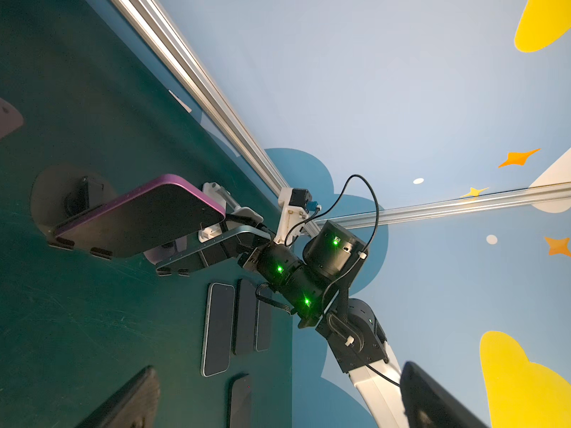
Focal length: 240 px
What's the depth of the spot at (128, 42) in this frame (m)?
0.347
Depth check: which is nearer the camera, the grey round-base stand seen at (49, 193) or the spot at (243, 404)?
grey round-base stand seen at (49, 193)
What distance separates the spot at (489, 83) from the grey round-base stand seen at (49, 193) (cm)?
59.8
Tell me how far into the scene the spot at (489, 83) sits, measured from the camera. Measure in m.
0.404
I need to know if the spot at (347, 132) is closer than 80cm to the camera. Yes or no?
yes
